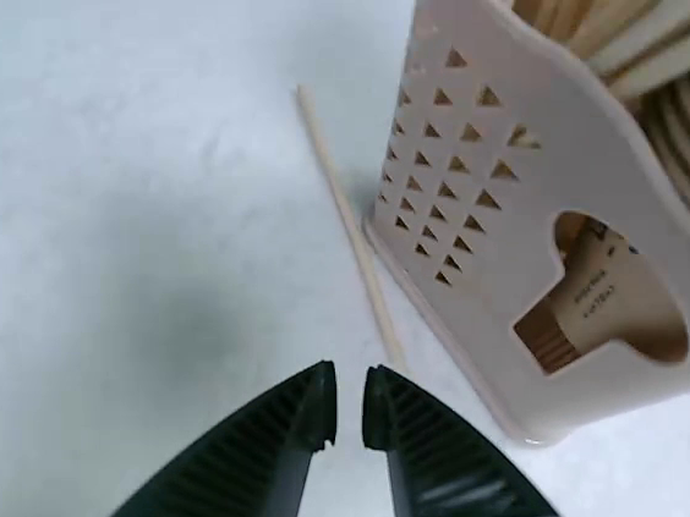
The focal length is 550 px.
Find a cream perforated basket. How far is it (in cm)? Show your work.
Pixel: (510, 139)
Opposite edges: (405, 65), (666, 396)
Size in the image = sqrt((666 - 405)^2 + (396 - 65)^2) = 422 px
Actual size ≈ 12.9 cm
Distance from the camera = focal length * actual size / size in the image = 550 * 12.9 / 422 = 16.8 cm
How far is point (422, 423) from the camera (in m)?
0.110
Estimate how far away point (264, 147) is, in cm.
29.7
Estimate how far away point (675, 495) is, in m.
0.256
